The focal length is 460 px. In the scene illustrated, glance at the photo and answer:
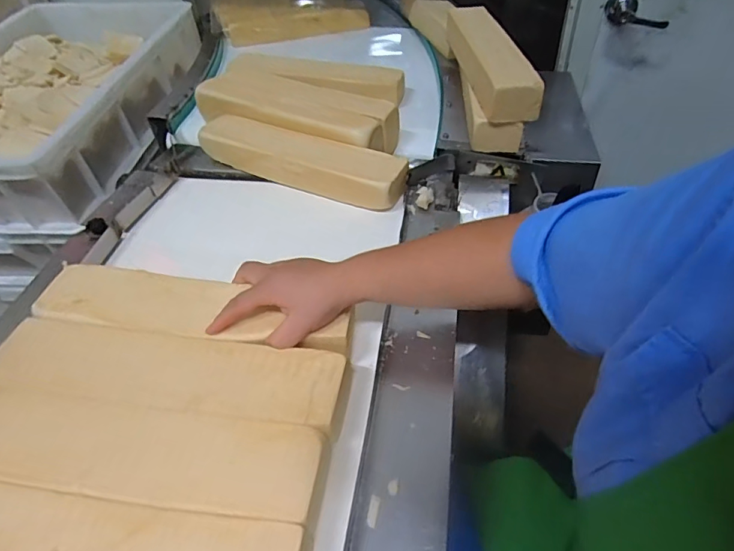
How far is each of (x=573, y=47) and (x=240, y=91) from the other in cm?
74.2

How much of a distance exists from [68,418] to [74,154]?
0.517m

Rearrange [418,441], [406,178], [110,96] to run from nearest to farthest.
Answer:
1. [418,441]
2. [406,178]
3. [110,96]

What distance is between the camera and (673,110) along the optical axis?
1.037m

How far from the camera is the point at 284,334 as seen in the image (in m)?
0.478

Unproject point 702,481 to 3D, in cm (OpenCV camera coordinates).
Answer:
(16.5, 10.0, 21.9)

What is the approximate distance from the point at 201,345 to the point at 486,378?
0.358m

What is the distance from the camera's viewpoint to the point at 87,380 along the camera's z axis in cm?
47.5

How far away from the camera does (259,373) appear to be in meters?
0.457

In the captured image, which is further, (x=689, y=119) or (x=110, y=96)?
(x=689, y=119)

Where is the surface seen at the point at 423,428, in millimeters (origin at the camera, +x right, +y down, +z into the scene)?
(58, 148, 464)

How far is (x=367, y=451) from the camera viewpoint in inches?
18.12

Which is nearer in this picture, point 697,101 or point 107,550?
point 107,550

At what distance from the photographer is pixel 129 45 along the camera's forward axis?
1.101 metres

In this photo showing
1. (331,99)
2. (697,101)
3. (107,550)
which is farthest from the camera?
(697,101)

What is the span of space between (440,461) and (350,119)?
515mm

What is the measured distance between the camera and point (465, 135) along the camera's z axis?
737 millimetres

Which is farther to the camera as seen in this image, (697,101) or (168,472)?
(697,101)

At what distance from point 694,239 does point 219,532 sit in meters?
0.390

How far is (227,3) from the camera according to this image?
119.5cm

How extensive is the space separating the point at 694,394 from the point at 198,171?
0.766 metres

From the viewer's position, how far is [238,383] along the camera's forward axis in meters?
0.454

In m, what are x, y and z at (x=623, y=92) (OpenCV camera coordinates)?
(0.619, -0.440, 1.019)
